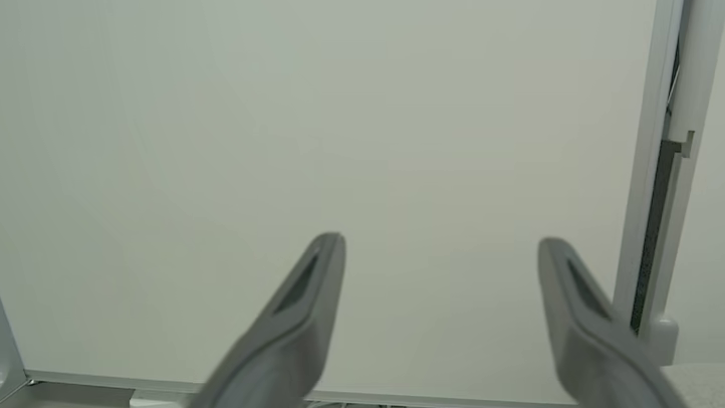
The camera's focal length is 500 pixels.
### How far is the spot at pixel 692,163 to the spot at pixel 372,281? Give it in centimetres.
45.1 centimetres

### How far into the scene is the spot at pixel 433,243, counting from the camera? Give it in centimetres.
66.7 centimetres

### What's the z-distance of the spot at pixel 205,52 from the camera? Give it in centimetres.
65.3 centimetres

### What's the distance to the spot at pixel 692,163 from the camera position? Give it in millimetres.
553 millimetres

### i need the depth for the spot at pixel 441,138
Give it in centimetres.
61.9 centimetres

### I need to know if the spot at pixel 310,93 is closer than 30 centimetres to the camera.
No

